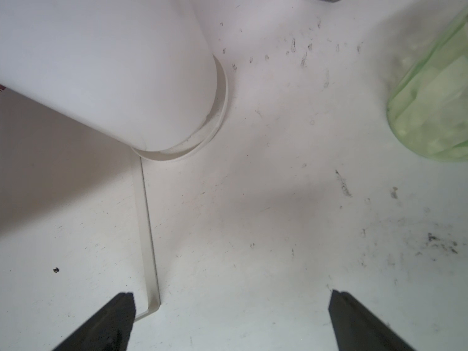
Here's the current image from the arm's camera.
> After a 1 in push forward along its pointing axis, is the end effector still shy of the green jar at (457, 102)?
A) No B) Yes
B) Yes
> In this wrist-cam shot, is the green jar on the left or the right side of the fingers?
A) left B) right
B) right
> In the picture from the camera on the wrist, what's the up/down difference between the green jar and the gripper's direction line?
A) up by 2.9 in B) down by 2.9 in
A) up by 2.9 in
